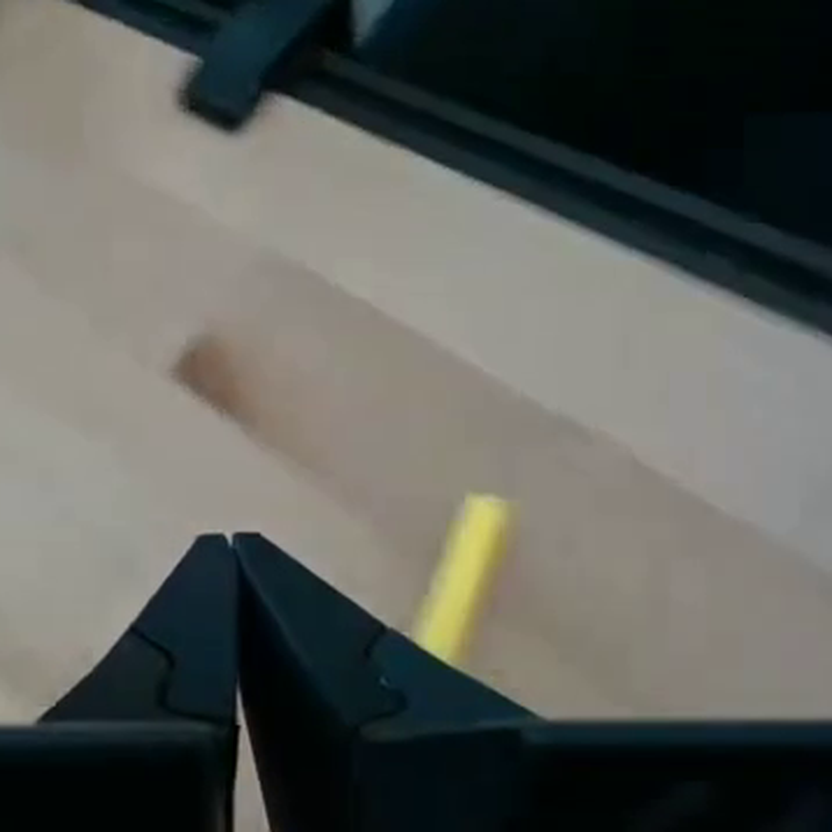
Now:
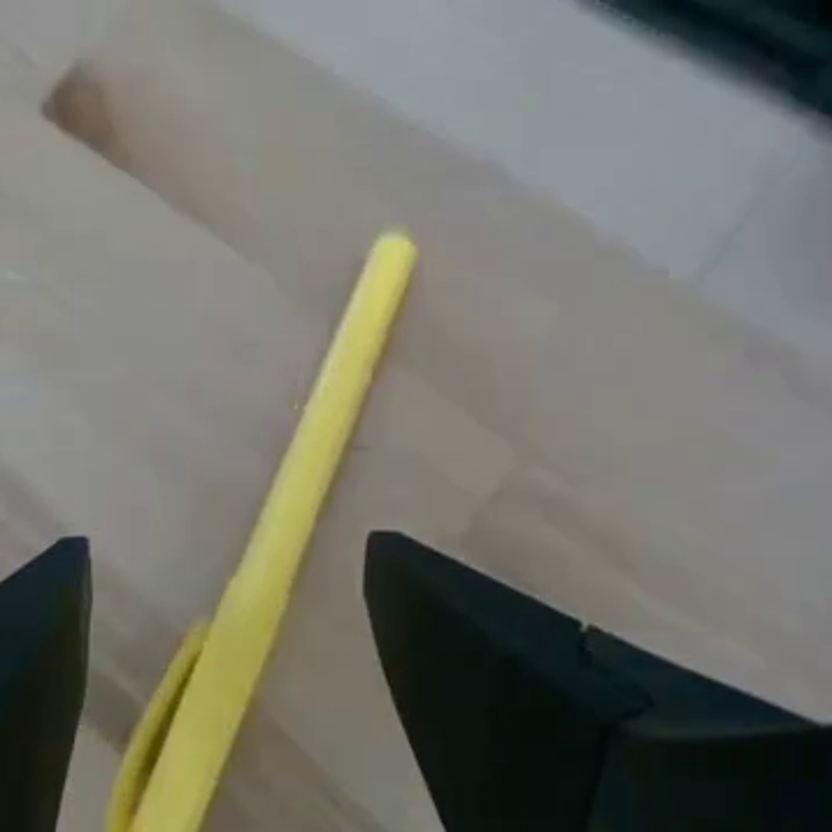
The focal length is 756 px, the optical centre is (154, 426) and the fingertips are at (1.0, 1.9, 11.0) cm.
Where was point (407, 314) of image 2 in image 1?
[503, 571]
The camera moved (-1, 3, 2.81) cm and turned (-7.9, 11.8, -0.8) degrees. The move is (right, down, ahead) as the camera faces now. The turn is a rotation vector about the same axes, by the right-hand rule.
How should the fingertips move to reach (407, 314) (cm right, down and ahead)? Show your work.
In image 1: (503, 571)
Lens distortion: small
Without the rotation = (503, 571) rotated by (7.9, -11.8, 0.8) degrees = (323, 462)
Parallax in y = 462 - 314 = 148 px
Pixels from centre = 462 - 426 = 36 px
Depth = (focal length × move down - pixels from centre × move ahead) / parallax = (756 × 3 - 36 × 2.81) / 148 = (2268 - 101.16) / 148 = 2166.84 / 148 = 14.6 cm
Right of the camera = (x - centre x) × depth / focal length = (407 - 154) × 14.6 / 756 = 4.9 cm
Down from the camera = (y - centre y) × depth / focal length = (314 - 426) × 14.6 / 756 = -2.2 cm
From the fingertips = (right, down, depth) - fingertips = (4.9, -2.2, 14.6) - (1.0, 1.9, 11.0) = (3.9, -4.1, 3.6) cm
Between the fingers? no
